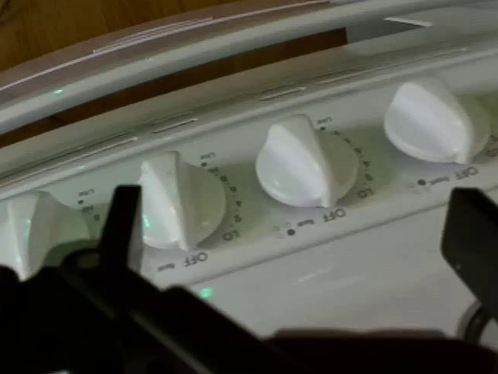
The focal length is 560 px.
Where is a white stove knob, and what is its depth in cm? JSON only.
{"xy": [305, 159], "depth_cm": 26.9}
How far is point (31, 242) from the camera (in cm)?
25.6
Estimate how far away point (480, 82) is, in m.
0.33
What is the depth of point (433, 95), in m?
0.28
